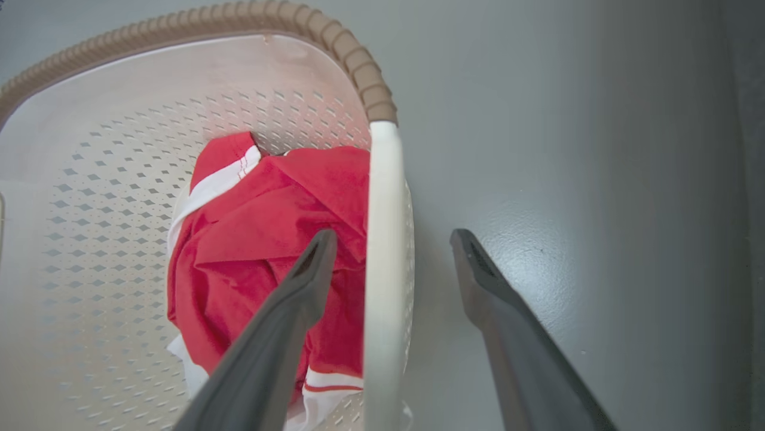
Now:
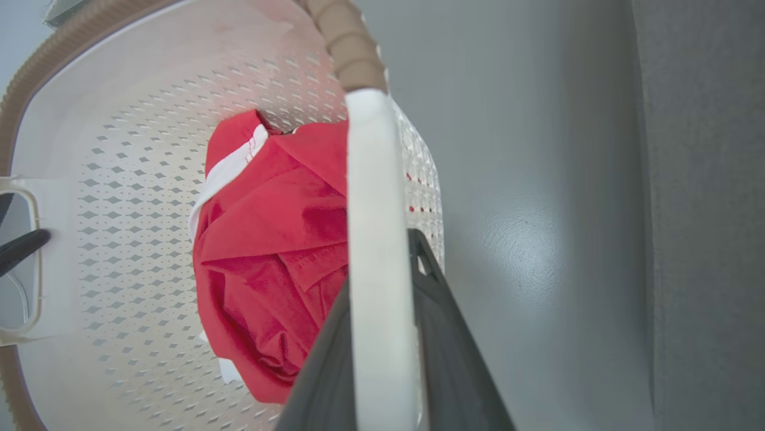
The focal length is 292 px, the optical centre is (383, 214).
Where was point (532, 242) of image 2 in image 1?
[529, 276]
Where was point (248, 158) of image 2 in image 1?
moved
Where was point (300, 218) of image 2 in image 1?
moved
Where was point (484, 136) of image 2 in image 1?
[456, 126]
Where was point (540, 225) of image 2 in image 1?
[539, 251]
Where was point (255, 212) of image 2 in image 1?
moved
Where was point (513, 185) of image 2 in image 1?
[498, 192]
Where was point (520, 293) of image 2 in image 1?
hidden
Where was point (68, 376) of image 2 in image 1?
out of view
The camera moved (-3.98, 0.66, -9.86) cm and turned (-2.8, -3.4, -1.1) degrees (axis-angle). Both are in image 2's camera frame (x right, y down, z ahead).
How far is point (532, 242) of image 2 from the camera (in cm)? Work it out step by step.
In image 1: (529, 276)
Lens distortion: small
With the camera's turn undone = (529, 276) rotated by (2.8, 3.4, 1.1) degrees = (549, 266)
Disparity in y = 266 - 242 = 24 px
Pixels from centre = 266 - 214 = 52 px
Depth = (focal length × move down - pixels from centre × move ahead) / disparity = (292 × 0.66 - 52 × (-9.86)) / 24 = (192.72 - (-512.72)) / 24 = 705.44 / 24 = 29.4 cm
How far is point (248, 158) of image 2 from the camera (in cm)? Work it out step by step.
In image 1: it moved, so can't triangulate
Estimated depth ≈ 18.9 cm
